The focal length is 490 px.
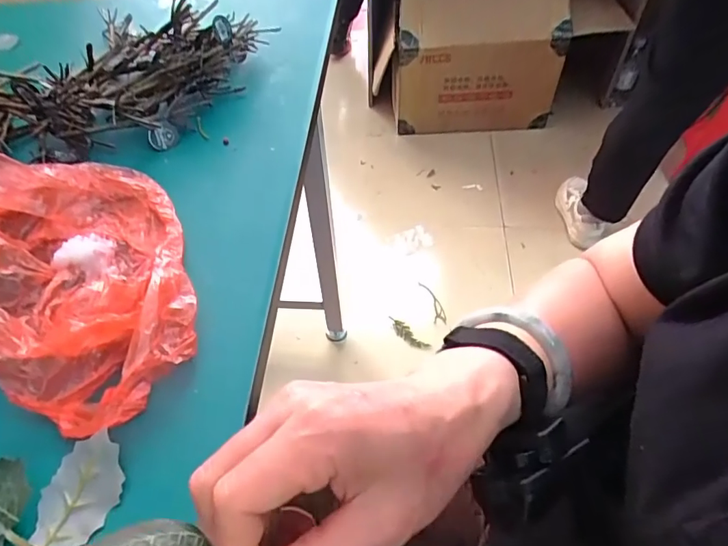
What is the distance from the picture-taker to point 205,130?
1.463 ft

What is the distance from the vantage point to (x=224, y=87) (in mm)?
486

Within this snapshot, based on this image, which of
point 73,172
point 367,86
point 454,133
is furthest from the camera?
point 367,86

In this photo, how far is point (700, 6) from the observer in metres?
0.959

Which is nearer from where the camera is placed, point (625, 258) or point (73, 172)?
point (625, 258)

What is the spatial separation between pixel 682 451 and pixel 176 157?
42.0 cm

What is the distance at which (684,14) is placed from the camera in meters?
0.963

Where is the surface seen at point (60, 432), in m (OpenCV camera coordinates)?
(-0.174, 0.092, 0.265)

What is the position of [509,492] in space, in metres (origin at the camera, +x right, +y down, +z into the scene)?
(0.068, 0.104, 0.238)

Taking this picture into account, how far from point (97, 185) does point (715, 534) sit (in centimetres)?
43.5

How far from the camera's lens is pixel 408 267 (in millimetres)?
1332

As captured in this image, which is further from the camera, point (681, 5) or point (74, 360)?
point (681, 5)

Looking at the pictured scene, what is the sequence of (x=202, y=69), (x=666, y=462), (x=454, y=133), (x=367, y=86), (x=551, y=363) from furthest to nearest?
1. (x=367, y=86)
2. (x=454, y=133)
3. (x=202, y=69)
4. (x=551, y=363)
5. (x=666, y=462)

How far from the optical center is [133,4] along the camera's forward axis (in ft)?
1.904

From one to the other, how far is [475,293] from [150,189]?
1.002m

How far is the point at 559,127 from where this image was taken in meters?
1.663

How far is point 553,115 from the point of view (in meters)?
1.645

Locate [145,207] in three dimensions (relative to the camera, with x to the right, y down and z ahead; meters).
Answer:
(-0.176, -0.053, 0.378)

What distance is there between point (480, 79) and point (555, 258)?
588 mm

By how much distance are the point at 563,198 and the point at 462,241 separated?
31.3cm

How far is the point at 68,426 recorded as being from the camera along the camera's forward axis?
26.8cm

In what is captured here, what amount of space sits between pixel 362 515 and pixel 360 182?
1.393 metres

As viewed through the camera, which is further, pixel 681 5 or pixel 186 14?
pixel 681 5
